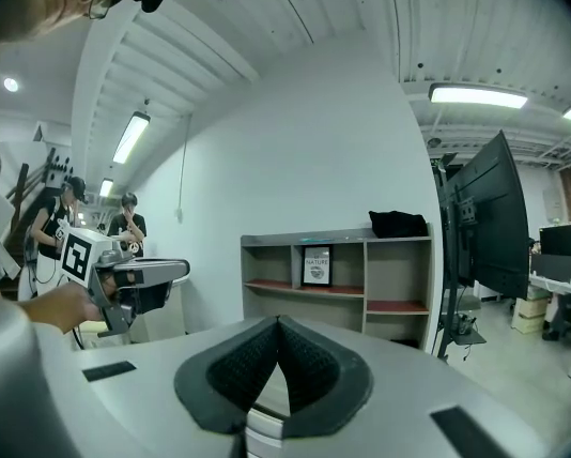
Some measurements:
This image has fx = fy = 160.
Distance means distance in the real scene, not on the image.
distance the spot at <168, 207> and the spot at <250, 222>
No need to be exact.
1.31m
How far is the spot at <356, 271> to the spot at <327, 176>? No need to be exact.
0.49m
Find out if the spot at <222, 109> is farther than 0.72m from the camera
yes
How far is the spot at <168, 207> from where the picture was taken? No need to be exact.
1.62m
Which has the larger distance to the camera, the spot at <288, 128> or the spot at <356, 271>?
the spot at <288, 128>
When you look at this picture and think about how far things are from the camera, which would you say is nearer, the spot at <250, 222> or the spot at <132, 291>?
the spot at <132, 291>
